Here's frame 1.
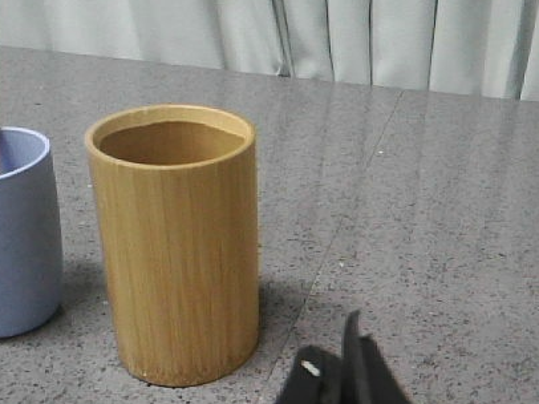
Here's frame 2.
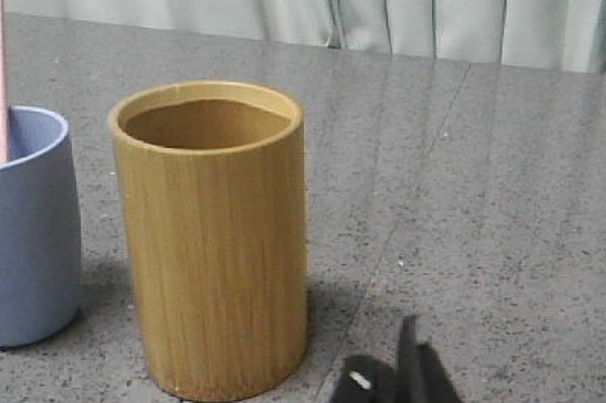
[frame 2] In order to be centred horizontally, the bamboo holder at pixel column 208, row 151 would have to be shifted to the right.
